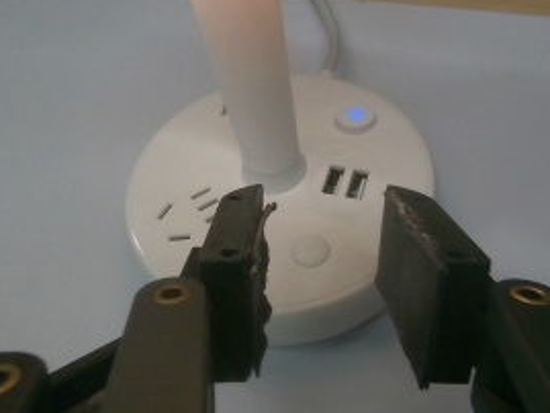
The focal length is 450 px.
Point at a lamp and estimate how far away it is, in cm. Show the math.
Position in the image: (313, 162)
Edges: (164, 127), (432, 185)
Apparent size = √((432 − 164)² + (185 − 127)²) = 274 px
Physical size ≈ 11.0 cm
Distance from the camera = focal length × physical size / apparent size = 450 × 11.0 / 274 = 18.1 cm
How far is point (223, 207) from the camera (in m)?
0.095
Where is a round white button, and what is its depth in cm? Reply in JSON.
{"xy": [311, 248], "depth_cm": 14.2}
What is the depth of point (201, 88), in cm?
25.0
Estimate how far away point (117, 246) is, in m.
0.191
